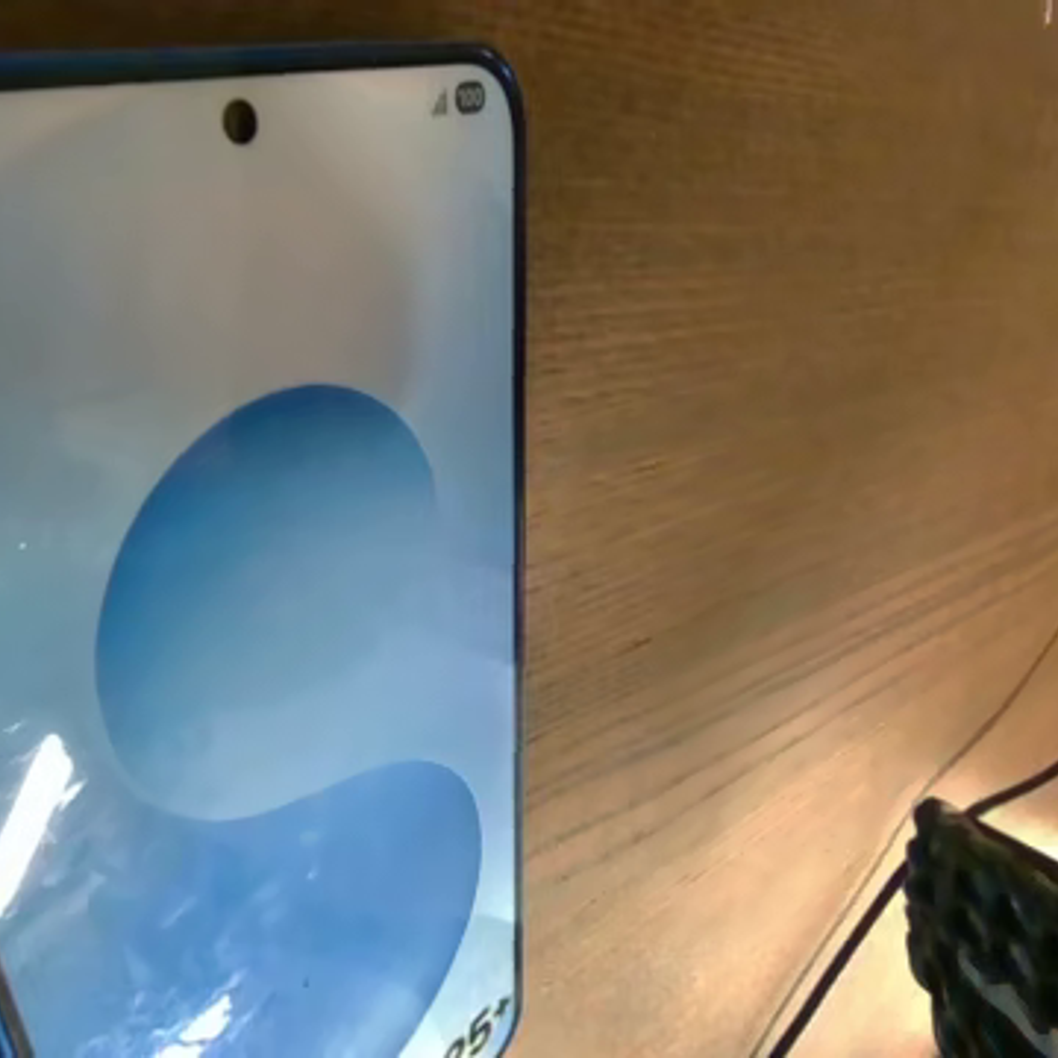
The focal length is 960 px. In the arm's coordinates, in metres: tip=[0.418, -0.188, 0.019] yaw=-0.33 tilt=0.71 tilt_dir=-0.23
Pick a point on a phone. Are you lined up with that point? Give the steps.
Phone: pixel (107, 289)
Spot straight below the gripper: (325, 756)
Offset right in the picture ≈ -0.019 m
Offset up in the picture ≈ 0.055 m
Picture right, in the arm's axes = (cos(yaw), sin(yaw)) = (cos(-0.33), sin(-0.33)) = (0.946, -0.324)
Picture up, in the arm's axes = (-sin(yaw), cos(yaw)) = (0.324, 0.946)
Move = offset right × picture right + offset up × picture up = -0.019 × (0.946, -0.324) + 0.055 × (0.324, 0.946) = (0.000, 0.058) m
Target = tip + move = (0.418, -0.188) + (0.000, 0.058) = (0.418, -0.130) m
Distance to move = √(0.000² + 0.058²) = 0.058 m
Lined up (within 0.02 m)? 0.058 ≥ 0.02, so no
